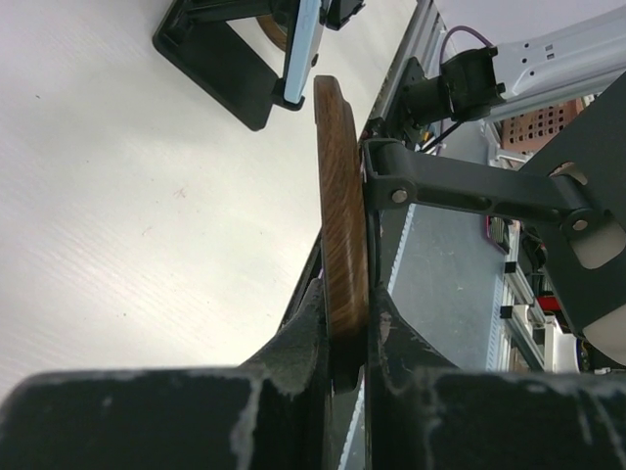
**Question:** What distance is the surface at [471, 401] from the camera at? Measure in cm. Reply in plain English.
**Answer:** Seen from the camera, the surface at [471, 401] lies at a depth of 3.2 centimetres.

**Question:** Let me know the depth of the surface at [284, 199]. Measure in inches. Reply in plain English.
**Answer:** Relative to the camera, the surface at [284, 199] sits at a depth of 16.4 inches.

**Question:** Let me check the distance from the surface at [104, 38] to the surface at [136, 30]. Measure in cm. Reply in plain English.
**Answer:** Straight-line distance, the surface at [104, 38] to the surface at [136, 30]: 2.7 centimetres.

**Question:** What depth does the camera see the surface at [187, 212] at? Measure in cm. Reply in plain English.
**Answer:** In this image, the depth of the surface at [187, 212] is roughly 33.7 centimetres.

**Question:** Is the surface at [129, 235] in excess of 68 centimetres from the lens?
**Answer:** No

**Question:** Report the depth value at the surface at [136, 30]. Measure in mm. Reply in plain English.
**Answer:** In camera coordinates, the surface at [136, 30] has a depth of 326 millimetres.

